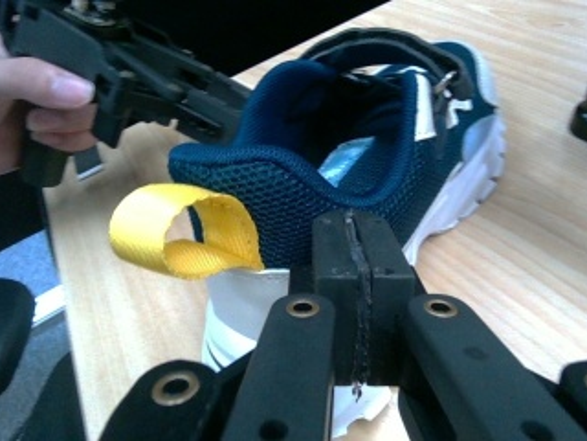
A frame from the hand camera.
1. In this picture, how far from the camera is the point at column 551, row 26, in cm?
30.0
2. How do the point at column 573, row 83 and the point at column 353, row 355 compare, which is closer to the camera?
point at column 353, row 355
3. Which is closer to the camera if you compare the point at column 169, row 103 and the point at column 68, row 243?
point at column 169, row 103
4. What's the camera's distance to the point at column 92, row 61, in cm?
18.2
